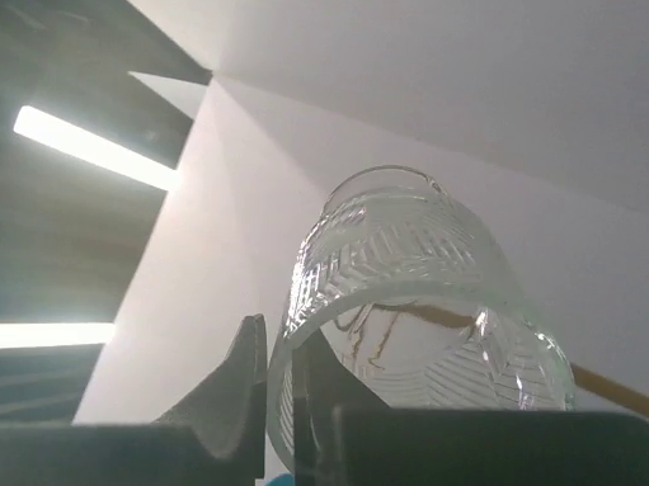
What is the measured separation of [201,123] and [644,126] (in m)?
0.79

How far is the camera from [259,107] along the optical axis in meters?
1.04

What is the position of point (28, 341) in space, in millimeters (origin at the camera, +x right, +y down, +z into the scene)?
(-1379, 460, 2457)

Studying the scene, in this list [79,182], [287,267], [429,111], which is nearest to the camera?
[429,111]

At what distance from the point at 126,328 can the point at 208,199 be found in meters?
0.31

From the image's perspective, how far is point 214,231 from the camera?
1045mm

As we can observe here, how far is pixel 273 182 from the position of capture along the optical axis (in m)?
1.01

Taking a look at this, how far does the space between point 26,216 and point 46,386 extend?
1020 mm

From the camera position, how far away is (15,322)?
7.934 feet

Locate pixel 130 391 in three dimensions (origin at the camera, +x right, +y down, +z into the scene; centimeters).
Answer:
(-39.0, 29.7, 107.0)

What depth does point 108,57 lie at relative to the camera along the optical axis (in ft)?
7.91

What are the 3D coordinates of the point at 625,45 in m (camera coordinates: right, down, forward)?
(0.213, -0.140, 0.405)

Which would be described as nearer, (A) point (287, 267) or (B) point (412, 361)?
(B) point (412, 361)

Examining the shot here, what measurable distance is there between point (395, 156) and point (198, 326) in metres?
0.48

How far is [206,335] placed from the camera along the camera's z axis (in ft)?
3.37

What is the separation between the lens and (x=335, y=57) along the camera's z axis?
0.69m

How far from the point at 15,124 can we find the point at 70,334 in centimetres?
113.1

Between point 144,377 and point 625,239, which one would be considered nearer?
point 625,239

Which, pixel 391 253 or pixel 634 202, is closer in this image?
pixel 391 253

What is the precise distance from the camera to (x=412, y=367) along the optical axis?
165 millimetres

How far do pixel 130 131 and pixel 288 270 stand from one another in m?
2.01

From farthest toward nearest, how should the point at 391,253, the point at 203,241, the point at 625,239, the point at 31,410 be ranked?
the point at 31,410, the point at 203,241, the point at 625,239, the point at 391,253

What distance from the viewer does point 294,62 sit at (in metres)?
0.79
